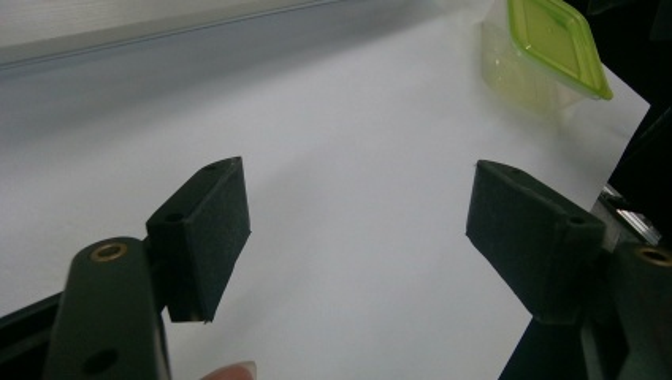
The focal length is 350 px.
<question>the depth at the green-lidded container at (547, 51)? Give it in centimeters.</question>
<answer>31.0 cm</answer>
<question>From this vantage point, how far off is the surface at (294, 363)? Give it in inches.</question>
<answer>6.1 in</answer>
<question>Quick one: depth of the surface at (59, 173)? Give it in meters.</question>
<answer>0.158 m</answer>
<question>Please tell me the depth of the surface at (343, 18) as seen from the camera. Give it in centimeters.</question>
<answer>30.3 cm</answer>
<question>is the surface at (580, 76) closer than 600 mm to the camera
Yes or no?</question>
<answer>Yes</answer>
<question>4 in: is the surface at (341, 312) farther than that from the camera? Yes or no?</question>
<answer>Yes</answer>
